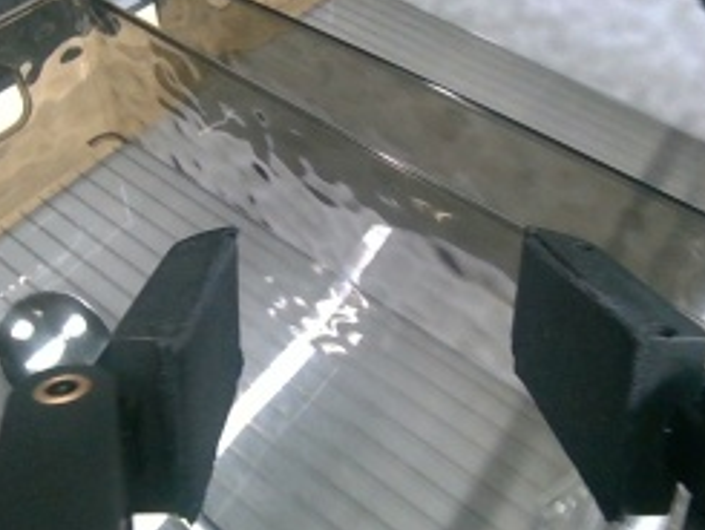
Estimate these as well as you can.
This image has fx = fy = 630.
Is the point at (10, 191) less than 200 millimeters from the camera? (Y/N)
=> N
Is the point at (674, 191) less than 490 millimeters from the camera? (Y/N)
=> Y
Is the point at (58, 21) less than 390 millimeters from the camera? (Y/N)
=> Y
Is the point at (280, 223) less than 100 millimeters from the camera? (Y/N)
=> N
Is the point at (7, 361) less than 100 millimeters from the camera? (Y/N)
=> N
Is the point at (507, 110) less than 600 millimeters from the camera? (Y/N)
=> Y
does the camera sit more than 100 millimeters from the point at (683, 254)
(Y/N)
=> Y
